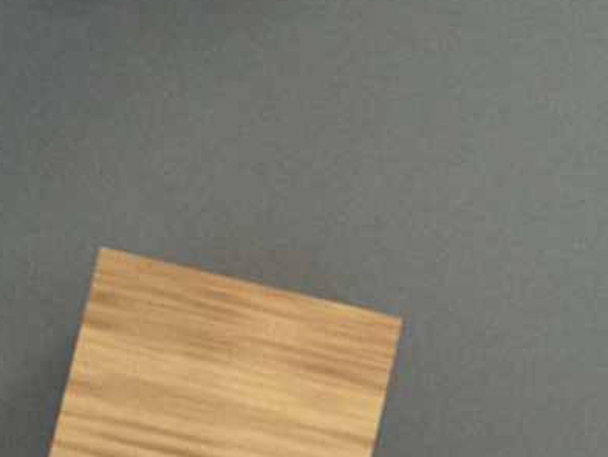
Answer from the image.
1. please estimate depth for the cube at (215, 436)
About 0.103 m.
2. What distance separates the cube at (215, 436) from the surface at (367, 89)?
About 0.067 m.
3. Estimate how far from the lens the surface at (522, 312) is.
About 0.142 m.
